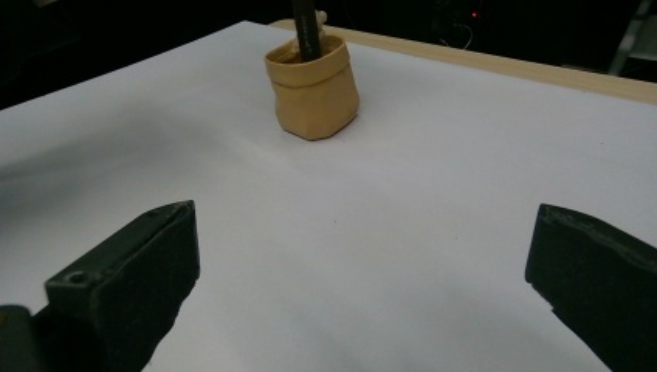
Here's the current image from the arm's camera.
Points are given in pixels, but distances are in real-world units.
The distance of the point at [39, 248] from the point at [592, 81] is about 565 mm.
Checking the point at [330, 295] against the point at [563, 154], the farther from the camera turns out to be the point at [563, 154].
The range from the camera to the point at [177, 168] is 326 mm.
